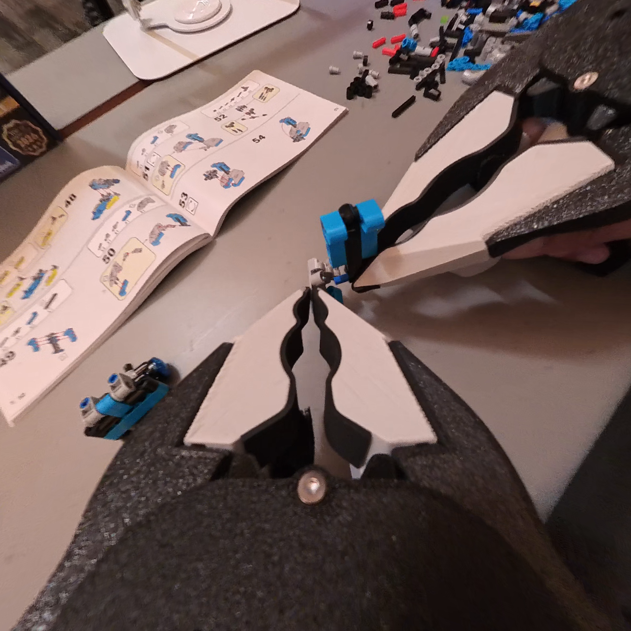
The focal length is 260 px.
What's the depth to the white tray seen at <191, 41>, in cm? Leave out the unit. 31.9
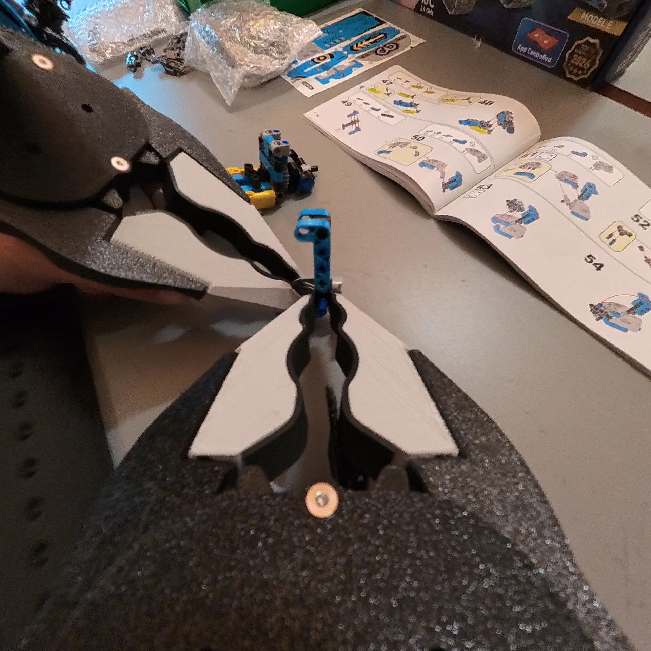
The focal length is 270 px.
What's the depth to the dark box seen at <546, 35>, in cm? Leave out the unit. 26.7
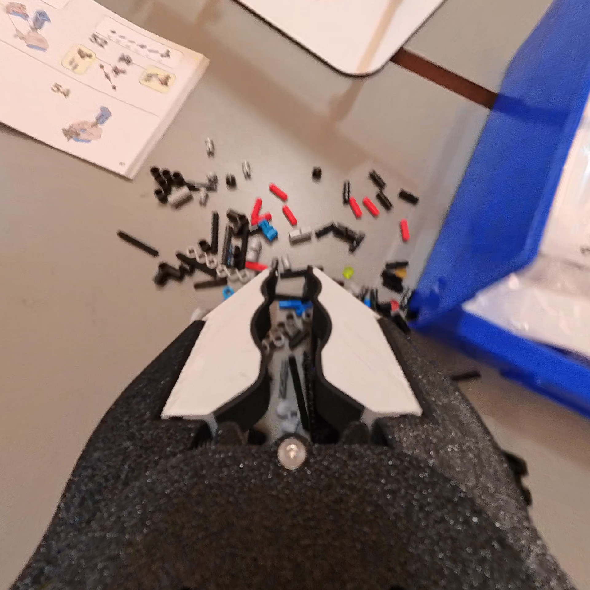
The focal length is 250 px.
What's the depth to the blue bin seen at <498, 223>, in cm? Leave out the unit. 10.7
